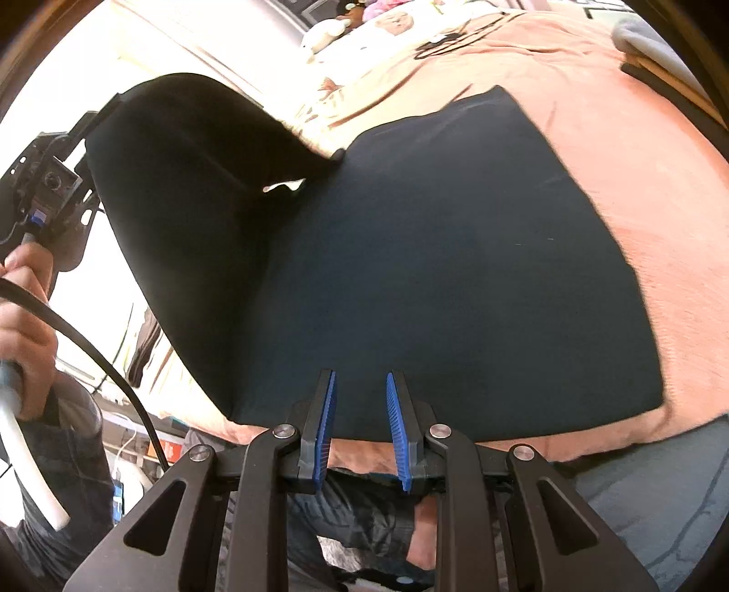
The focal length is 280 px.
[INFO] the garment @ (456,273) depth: 18.8 cm.
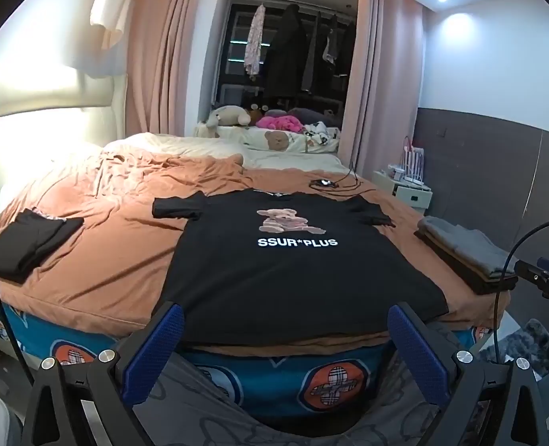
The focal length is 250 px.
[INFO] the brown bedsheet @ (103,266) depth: 40.7 cm.
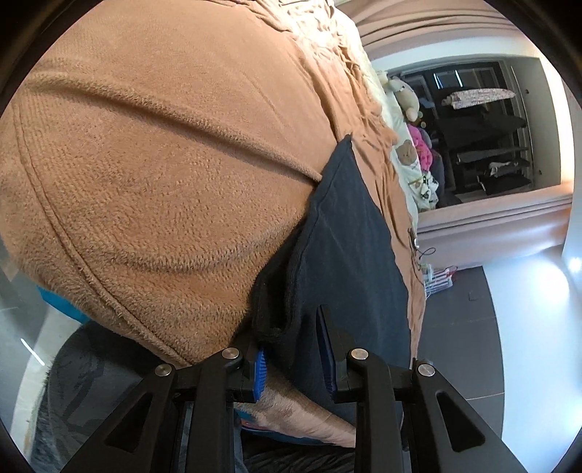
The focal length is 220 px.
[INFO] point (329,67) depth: 44.9 cm.
